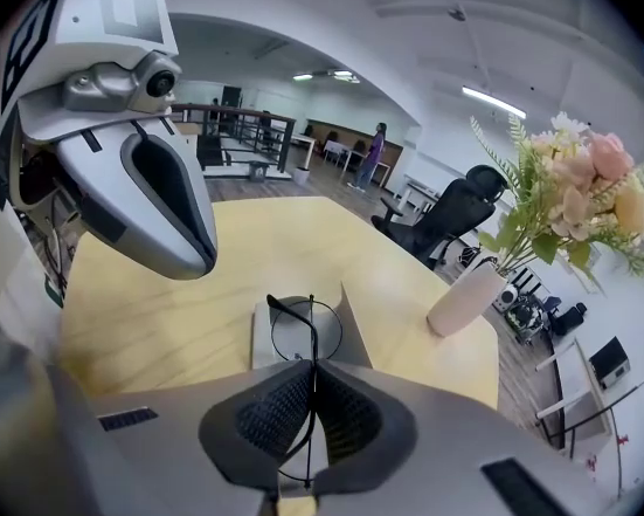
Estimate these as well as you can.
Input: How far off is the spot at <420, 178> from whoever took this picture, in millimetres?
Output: 4243
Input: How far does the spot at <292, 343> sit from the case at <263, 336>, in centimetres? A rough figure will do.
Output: 3
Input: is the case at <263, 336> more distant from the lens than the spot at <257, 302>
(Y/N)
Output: N
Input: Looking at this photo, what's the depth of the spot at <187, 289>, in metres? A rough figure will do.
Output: 0.17
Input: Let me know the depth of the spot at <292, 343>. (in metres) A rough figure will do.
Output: 0.16
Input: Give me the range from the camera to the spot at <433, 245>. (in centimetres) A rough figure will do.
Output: 110
